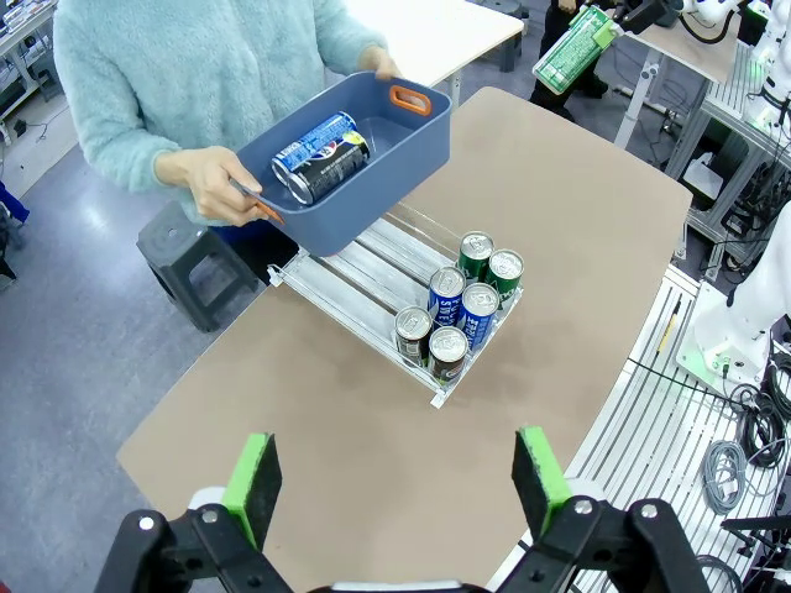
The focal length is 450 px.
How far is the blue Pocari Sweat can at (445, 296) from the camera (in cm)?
62.2
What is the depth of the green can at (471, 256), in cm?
64.5
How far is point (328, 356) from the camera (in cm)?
72.4
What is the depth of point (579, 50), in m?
0.47
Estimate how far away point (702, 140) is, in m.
1.77
